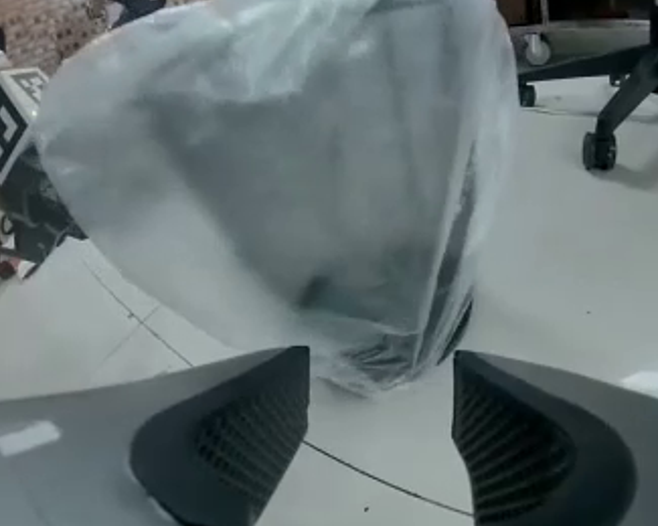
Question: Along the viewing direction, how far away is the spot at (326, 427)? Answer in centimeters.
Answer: 25.6 centimeters

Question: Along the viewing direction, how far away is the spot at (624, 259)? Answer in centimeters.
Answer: 24.6 centimeters

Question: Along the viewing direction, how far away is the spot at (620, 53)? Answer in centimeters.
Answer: 36.2 centimeters

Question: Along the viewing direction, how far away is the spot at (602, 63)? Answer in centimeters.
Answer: 40.2 centimeters

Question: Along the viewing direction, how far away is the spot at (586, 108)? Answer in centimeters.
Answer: 52.6 centimeters

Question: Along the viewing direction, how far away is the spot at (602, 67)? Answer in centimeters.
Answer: 40.6 centimeters

